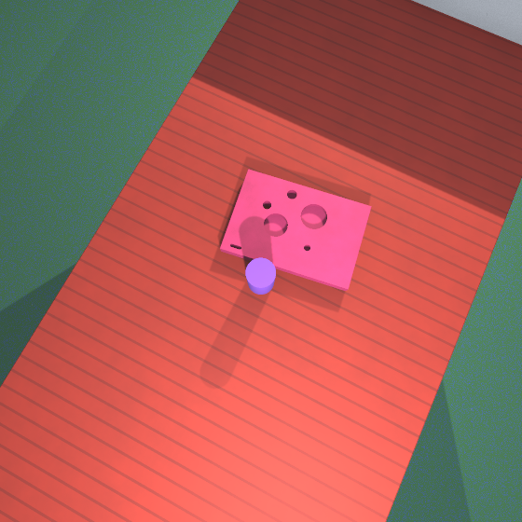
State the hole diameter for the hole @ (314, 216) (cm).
4 cm
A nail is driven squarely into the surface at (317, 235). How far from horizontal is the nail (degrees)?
90 deg
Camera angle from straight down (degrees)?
12 deg
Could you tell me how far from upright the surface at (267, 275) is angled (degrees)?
90 deg
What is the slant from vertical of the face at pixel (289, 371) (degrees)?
90 deg
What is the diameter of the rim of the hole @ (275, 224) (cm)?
4 cm
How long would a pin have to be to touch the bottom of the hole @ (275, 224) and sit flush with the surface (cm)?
1 cm
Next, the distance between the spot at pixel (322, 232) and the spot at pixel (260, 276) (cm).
14 cm
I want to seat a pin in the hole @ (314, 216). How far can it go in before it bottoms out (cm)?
1 cm
